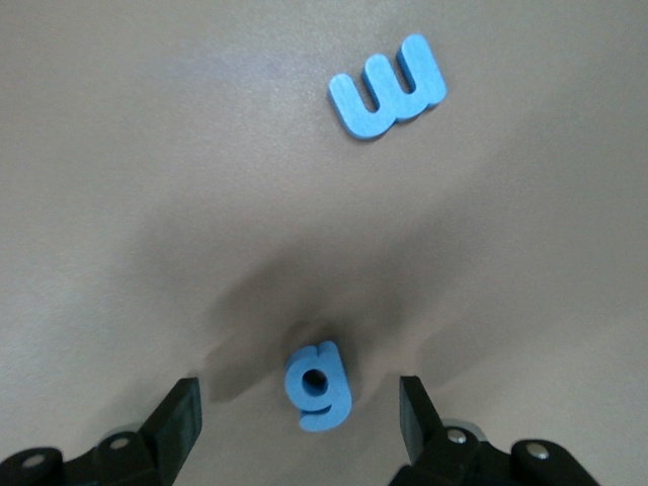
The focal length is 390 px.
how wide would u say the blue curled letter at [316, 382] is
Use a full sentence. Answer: To grasp the blue curled letter at [316, 382], the gripper must open about 0.9 inches.
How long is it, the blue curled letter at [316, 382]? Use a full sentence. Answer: In the real world, the longest dimension of the blue curled letter at [316, 382] is about 1.3 inches.
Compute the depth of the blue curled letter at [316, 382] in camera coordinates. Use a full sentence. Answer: The camera's distance to the blue curled letter at [316, 382] comes out to 6.2 inches.
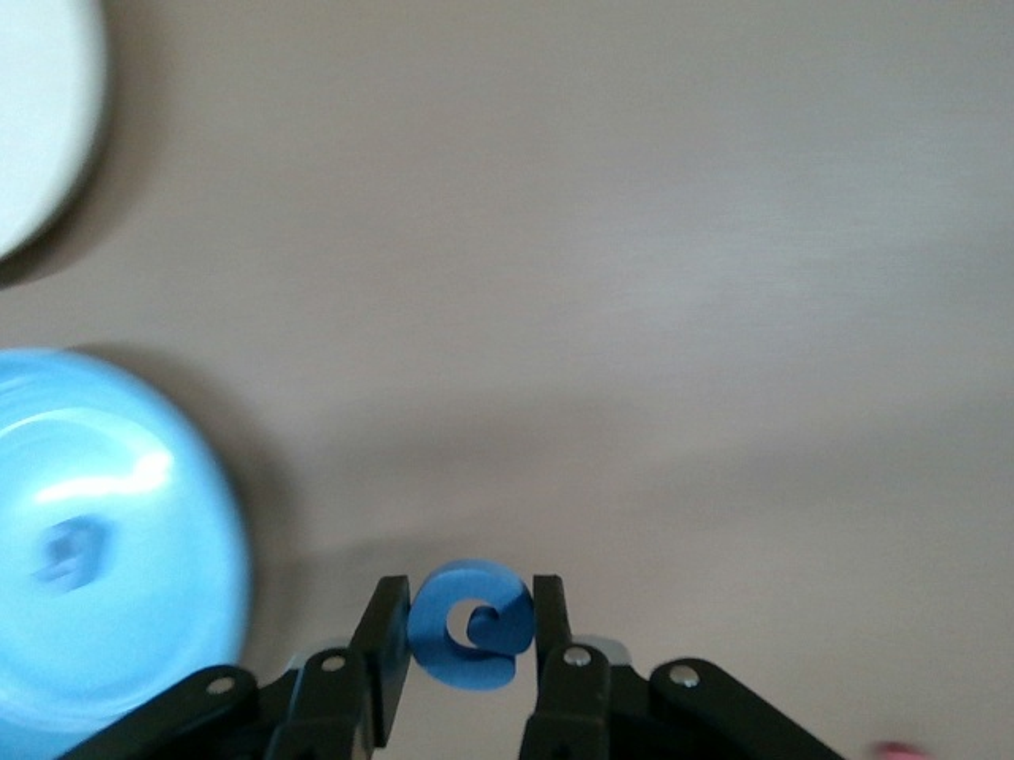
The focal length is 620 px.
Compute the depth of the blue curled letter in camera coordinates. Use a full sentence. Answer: The camera's distance to the blue curled letter comes out to 5.7 inches.
